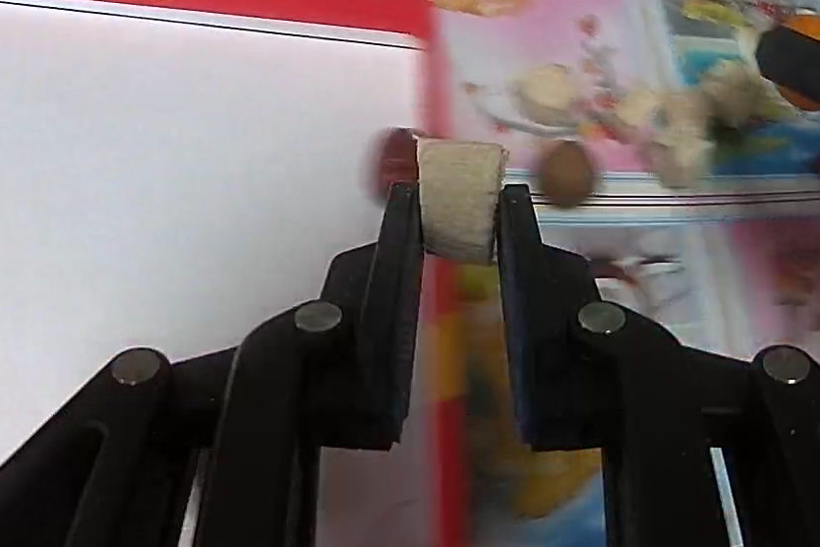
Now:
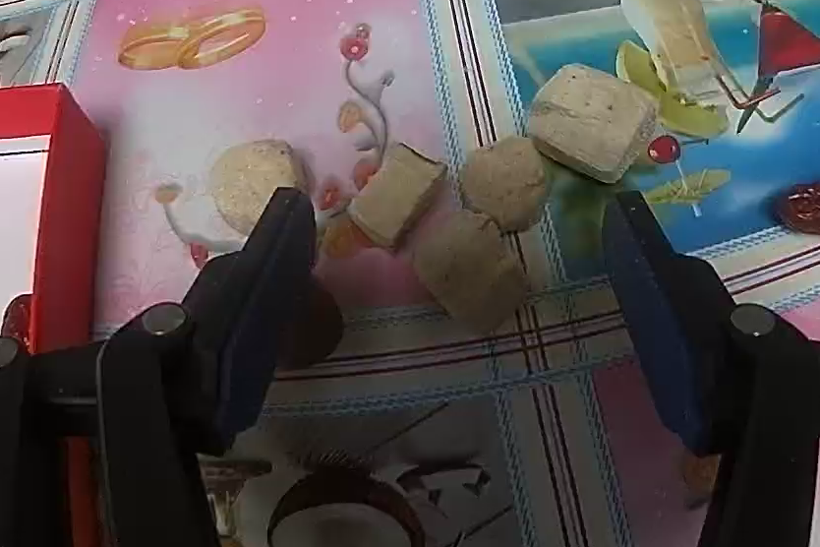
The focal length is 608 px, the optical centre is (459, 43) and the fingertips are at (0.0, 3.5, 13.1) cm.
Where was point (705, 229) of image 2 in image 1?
[779, 166]
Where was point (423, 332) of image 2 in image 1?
[642, 187]
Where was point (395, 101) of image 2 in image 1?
[618, 64]
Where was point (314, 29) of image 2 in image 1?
[559, 10]
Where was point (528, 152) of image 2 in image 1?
[704, 101]
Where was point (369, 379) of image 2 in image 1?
[611, 209]
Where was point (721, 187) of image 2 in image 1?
[786, 147]
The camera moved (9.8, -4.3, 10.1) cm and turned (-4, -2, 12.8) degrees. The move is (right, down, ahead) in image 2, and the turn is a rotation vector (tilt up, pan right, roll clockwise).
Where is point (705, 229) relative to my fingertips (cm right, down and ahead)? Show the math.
Match in image 1: (779, 166)
Lens distortion: noticeable, but triangulation still works here
Corrected for the turn = (779, 166) rotated by (4, 2, -12.8) degrees = (819, 48)
Shift in y = 48 - 229 = -181 px
Pixels from centre = 48 - 43 = 5 px
Depth = (focal length · move down - pixels from centre · move ahead) / shift = (608 · (-4.3) - 5 · 10.1) / (-181) = (-2614.4 - 50.5) / (-181) = -2664.9 / (-181) = 14.7 cm
Right of the camera ≈ 6.5 cm
Down from the camera ≈ 4.9 cm
From the fingertips = (right, down, depth) - fingertips = (6.5, 4.9, 14.7) - (0.0, 3.5, 13.1) = (6.5, 1.4, 1.6) cm
Between the fingers? no
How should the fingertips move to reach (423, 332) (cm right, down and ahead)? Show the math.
Match in image 1: (642, 187)
Lens distortion: too large to triangulate
Depth by eye ≈ 12.8 cm
Right of the camera ≈ -0.8 cm
Down from the camera ≈ 6.6 cm
From the fingertips = (right, down, depth) - fingertips = (-0.8, 6.6, 12.8) - (0.0, 3.5, 13.1) = (-0.8, 3.1, -0.3) cm
Between the fingers? no
